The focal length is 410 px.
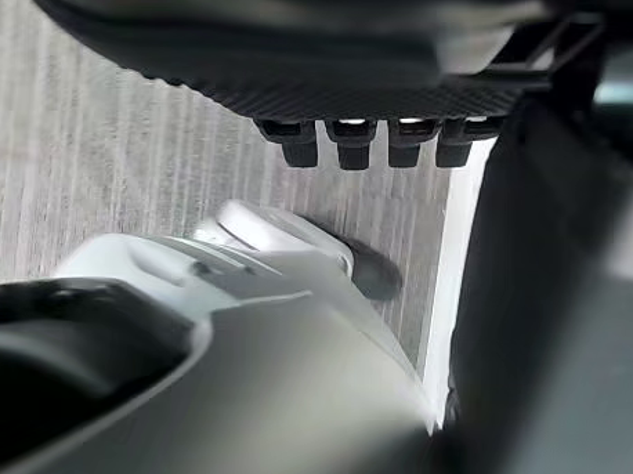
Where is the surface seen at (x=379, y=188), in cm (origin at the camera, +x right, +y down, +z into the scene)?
(9.2, -7.0, 59.2)

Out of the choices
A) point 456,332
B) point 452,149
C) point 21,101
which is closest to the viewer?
point 456,332

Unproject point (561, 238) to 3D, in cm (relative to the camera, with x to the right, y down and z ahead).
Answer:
(2.5, 0.0, 3.9)

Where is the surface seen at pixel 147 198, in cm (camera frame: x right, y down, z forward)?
(-22.3, -5.1, 58.4)

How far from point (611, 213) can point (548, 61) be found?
0.078 feet

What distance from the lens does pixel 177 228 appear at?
0.587m

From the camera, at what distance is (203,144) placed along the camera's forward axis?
583 mm

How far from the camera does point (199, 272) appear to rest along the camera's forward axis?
128 millimetres

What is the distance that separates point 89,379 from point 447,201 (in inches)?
23.07

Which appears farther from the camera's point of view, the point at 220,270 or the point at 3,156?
the point at 3,156

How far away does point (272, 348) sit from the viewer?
0.081 m

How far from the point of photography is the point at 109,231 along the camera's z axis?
58.5cm

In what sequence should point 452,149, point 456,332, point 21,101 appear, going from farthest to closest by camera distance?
point 21,101
point 452,149
point 456,332

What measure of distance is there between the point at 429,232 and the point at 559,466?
56.8cm

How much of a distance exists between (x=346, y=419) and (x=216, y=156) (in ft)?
1.808

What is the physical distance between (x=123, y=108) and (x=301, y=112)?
58.1 cm

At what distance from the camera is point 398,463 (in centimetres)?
6.7

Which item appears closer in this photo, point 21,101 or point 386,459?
point 386,459

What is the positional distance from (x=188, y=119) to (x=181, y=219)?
5.27 inches

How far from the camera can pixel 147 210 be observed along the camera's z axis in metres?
0.585

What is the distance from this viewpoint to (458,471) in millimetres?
64

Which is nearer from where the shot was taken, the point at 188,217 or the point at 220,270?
the point at 220,270

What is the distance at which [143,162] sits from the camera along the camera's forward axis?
58.2cm
